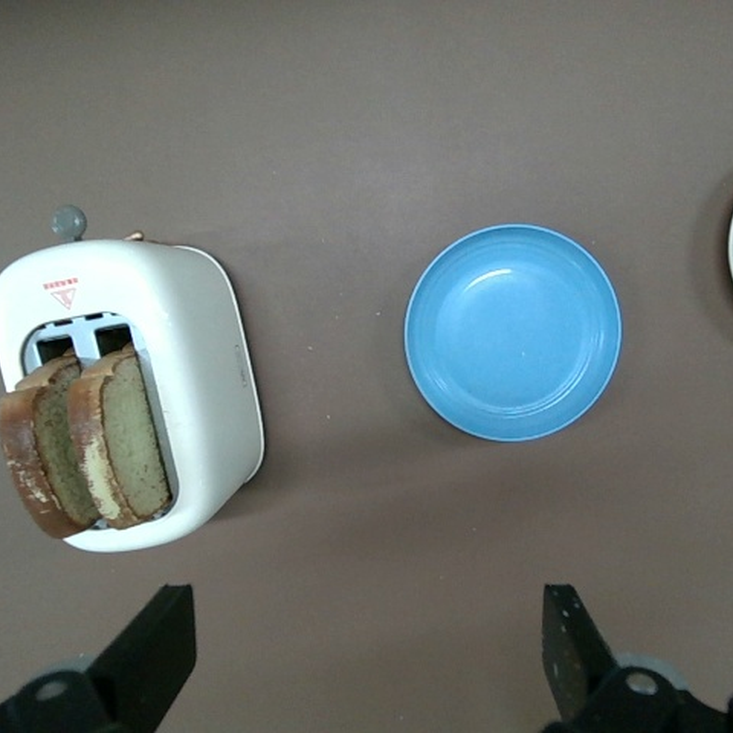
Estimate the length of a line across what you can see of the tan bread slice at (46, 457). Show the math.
Physical size ≈ 10.7 cm
Opposite edges: (35, 370), (56, 536)
Size in pixels = √((56 - 35)² + (536 - 370)²) = 167 px
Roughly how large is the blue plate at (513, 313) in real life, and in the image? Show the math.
Physical size ≈ 19.9 cm
Opposite edges: (513, 225), (513, 440)
Size in pixels = 440 - 225 = 215 px
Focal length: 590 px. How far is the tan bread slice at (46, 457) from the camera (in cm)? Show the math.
Distance from the camera = focal length · physical size / size in pixels = 590 · 10.7 / 167 = 37.8 cm
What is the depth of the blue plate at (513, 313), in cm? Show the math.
Distance from the camera = focal length · physical size / size in pixels = 590 · 19.9 / 215 = 54.6 cm
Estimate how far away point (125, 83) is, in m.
0.533
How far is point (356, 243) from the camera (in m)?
0.554
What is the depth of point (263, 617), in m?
0.606
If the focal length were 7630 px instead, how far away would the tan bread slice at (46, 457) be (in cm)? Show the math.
Distance from the camera = focal length · physical size / size in pixels = 7630 · 10.7 / 167 = 488.9 cm
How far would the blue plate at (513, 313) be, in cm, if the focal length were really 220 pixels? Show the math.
Distance from the camera = focal length · physical size / size in pixels = 220 · 19.9 / 215 = 20.4 cm
